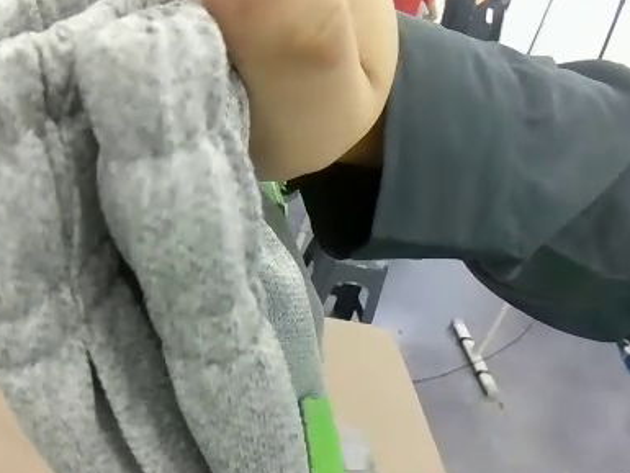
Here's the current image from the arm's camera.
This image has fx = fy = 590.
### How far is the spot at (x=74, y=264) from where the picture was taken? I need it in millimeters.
74 millimeters.

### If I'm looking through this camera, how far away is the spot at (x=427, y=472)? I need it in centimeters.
68.6 centimeters.

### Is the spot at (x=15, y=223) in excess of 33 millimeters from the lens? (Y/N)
Y.

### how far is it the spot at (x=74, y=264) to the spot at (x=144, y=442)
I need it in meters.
0.028 meters.

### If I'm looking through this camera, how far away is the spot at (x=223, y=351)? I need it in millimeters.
77 millimeters.

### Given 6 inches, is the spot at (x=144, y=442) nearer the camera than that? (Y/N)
Y.

